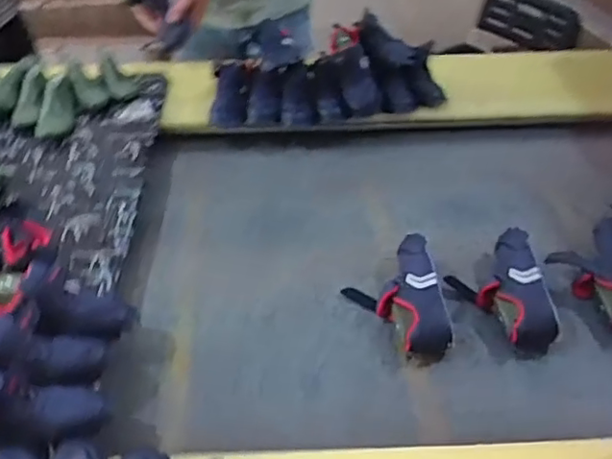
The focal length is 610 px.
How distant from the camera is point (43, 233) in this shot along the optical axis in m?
0.976

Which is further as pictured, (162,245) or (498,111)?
(498,111)

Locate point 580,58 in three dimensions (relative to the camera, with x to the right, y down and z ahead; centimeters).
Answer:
(69.9, -43.6, 155.4)

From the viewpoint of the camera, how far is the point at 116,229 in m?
1.071

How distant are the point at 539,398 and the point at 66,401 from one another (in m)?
0.638

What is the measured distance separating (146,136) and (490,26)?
1.311 metres

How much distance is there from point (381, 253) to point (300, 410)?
36.9 cm

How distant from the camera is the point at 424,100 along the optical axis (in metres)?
1.411

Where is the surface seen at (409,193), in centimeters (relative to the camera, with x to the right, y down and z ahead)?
(19.9, -6.9, 117.4)

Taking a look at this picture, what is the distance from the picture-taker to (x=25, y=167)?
1.249 m

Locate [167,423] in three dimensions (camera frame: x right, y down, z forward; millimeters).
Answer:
(-188, 264, 828)

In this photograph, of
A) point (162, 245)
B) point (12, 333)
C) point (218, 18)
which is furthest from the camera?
point (218, 18)

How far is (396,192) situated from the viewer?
1181 mm

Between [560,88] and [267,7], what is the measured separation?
77.1cm

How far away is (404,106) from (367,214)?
0.359m

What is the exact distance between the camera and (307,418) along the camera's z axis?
2.719 ft

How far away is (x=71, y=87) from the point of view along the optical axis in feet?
4.550

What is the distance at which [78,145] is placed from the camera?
4.158 feet

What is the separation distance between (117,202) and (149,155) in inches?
6.36

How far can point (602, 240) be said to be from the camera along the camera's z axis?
3.348 ft

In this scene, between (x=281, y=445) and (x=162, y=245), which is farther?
(x=162, y=245)

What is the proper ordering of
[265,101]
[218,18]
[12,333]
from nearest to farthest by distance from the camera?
[12,333] → [265,101] → [218,18]

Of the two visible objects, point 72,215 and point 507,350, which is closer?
point 507,350
